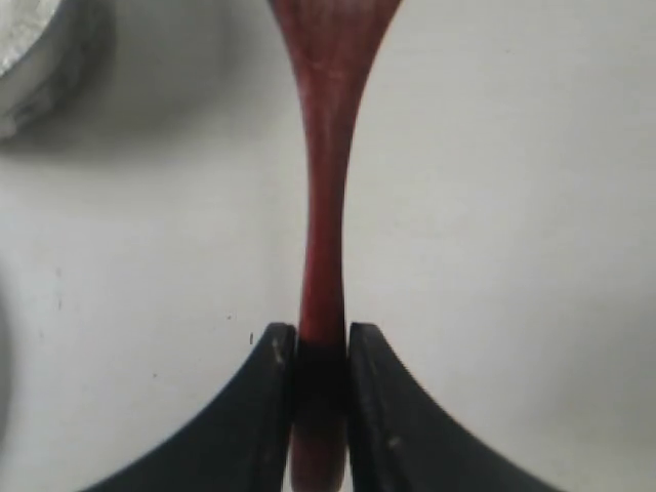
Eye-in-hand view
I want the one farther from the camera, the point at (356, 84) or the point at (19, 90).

point at (19, 90)

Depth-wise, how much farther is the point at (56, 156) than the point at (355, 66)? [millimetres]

139

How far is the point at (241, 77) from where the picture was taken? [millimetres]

248

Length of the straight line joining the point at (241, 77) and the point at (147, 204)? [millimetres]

77

